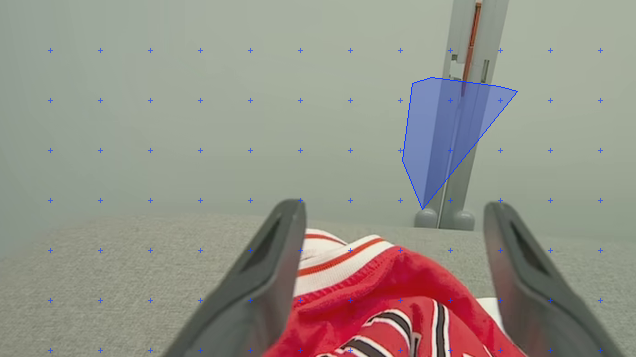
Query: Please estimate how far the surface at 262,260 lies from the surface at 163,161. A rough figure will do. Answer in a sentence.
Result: In the real scene, the surface at 262,260 and the surface at 163,161 are separated by 0.73 m, point to point.
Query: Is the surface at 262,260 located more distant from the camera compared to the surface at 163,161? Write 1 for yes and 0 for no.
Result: 0
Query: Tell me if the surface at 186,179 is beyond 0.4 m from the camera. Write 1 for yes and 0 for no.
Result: 1
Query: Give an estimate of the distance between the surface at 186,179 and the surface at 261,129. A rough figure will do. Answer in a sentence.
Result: The Euclidean distance from the surface at 186,179 to the surface at 261,129 measures 0.16 m.
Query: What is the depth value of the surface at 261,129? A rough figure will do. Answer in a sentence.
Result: Looking through the camera, the surface at 261,129 is about 0.74 m away.
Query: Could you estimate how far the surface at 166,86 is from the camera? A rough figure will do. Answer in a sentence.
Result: The depth of the surface at 166,86 is 0.73 m.
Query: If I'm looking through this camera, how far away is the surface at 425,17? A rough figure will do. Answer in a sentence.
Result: The distance between the camera and the surface at 425,17 comes out to 0.64 m.
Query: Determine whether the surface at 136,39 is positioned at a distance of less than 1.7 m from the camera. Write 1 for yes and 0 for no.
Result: 1
